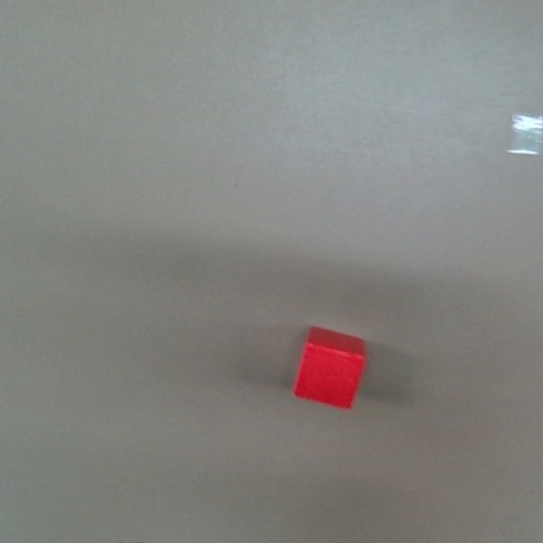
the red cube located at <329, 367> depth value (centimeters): 45.6
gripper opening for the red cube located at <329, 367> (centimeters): 5.2
